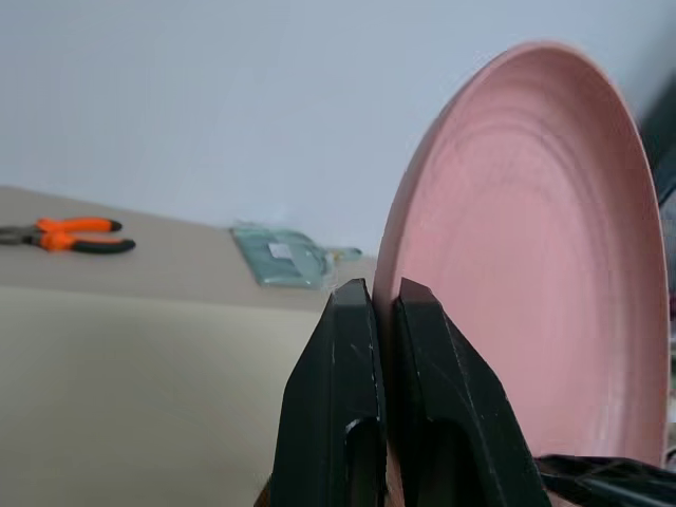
Q1. Which is nearest the camera out of pixel (609,130) and pixel (614,370)?
A: pixel (614,370) B: pixel (609,130)
A1. B

Q2. What's the straight distance from pixel (582,117) over to pixel (614,370)?
A: 2 in B: 5 in
A2. B

Q3. What is the depth value of pixel (582,117)?
A: 7 in B: 5 in
A3. A

Q4. Looking at this photo, what's the depth of pixel (640,222)?
A: 8 in B: 1 in C: 4 in D: 2 in
A4. A

Q5. How far is pixel (310,250) from me, looking through this camera?
A: 50 in B: 28 in
A5. B

